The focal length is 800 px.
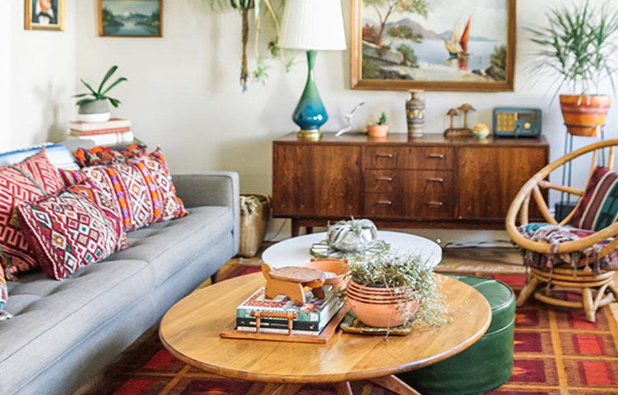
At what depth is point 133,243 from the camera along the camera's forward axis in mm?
3289

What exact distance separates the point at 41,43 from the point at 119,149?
127 cm

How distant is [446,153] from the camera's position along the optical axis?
449 centimetres

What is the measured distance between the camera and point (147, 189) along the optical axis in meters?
3.63

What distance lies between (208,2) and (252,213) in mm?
1375

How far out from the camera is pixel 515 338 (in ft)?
11.0

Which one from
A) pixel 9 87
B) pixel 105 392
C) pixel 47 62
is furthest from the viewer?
pixel 47 62

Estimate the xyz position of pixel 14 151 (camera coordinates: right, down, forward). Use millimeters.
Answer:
(-1198, -189, 3254)

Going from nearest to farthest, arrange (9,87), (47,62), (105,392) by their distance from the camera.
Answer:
1. (105,392)
2. (9,87)
3. (47,62)

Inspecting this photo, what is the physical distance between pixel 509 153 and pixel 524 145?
0.09m

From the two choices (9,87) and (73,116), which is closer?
(9,87)

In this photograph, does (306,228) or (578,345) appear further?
(306,228)

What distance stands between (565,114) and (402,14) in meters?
1.15

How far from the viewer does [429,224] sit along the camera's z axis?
4.59 m

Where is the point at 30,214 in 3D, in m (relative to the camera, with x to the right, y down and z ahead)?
(-0.94, 0.06, 2.69)

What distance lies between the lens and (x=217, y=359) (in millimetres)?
2059

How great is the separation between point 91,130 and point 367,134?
1.65 m

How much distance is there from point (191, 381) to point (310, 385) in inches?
17.3

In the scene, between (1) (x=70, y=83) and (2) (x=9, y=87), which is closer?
(2) (x=9, y=87)

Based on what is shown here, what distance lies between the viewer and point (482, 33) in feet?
15.8

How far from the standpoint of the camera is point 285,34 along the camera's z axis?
457 centimetres

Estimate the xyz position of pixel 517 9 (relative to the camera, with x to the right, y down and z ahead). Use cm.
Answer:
(123, -111, 474)

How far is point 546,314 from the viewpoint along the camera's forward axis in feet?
12.1
